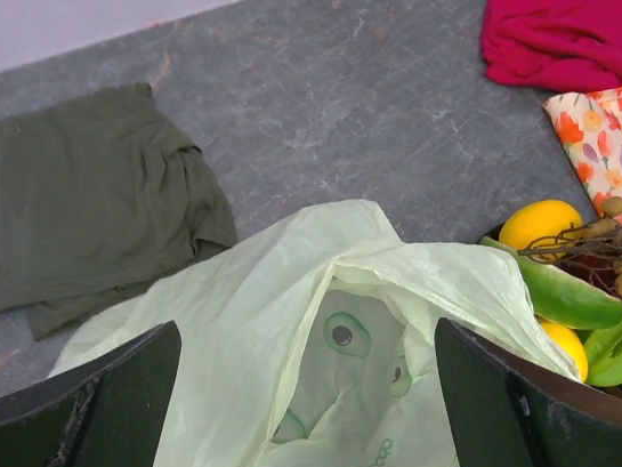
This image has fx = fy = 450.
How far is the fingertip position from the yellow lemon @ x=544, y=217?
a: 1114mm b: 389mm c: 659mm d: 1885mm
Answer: b
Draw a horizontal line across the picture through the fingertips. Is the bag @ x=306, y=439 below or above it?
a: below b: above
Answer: a
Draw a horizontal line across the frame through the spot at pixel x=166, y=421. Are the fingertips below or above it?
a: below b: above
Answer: b
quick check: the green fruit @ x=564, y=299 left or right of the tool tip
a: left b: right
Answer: b
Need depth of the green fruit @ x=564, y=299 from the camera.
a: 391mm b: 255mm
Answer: a
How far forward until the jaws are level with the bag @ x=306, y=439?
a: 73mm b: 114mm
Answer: a
